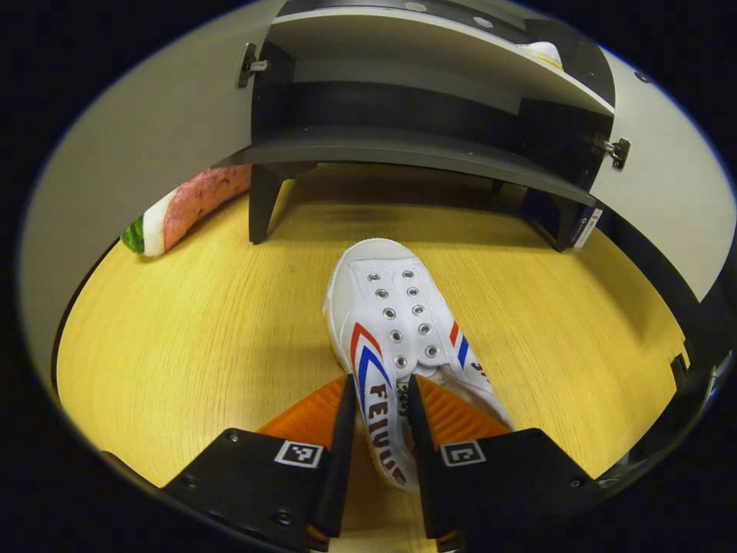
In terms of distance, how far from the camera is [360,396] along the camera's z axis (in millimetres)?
116

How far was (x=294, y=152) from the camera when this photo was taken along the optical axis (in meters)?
0.15

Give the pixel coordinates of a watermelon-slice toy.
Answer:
(185,211)

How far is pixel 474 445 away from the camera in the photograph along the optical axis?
5.9 cm

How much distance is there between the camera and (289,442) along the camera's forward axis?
0.214ft

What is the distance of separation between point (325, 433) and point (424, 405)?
4.8cm

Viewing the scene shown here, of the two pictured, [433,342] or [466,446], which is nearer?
[466,446]

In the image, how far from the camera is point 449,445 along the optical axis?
0.201 ft

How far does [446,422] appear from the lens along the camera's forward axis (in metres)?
0.08

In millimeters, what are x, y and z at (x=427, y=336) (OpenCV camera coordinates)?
(36, 42, 146)

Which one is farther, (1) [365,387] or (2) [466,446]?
(1) [365,387]

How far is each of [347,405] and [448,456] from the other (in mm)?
60

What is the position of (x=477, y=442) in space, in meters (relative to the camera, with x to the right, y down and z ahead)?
(0.036, 0.066, 0.060)

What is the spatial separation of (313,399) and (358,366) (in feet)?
0.11

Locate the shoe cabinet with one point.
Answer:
[396,150]

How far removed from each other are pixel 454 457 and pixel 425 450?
0.71 inches

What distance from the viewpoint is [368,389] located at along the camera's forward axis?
0.386 ft

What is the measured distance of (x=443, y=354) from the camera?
137 mm

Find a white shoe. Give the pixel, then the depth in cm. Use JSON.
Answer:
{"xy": [396, 330], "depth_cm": 14.4}

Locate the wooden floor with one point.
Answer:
[197, 346]
